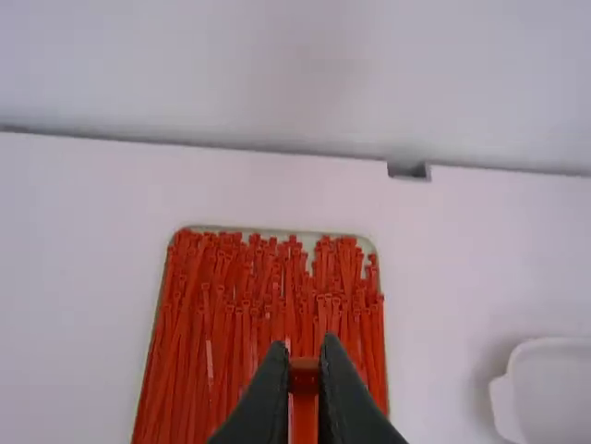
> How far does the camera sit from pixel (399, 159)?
Pixel (399, 159) has a depth from the camera of 0.556 metres.
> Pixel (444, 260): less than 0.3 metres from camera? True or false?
False.
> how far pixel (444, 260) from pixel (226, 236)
From pixel (444, 260) to pixel (226, 236) it is 0.288 metres.
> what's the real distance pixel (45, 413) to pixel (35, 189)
Pixel (45, 413) and pixel (35, 189) sit about 0.271 metres from each other.
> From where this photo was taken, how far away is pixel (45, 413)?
The scene depth at pixel (45, 413) is 0.355 metres.
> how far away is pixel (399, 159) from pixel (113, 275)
Straight-line distance, pixel (113, 275) to pixel (399, 159): 0.427 metres.
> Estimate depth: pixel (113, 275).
The camera sees pixel (113, 275) at a depth of 0.423 metres.
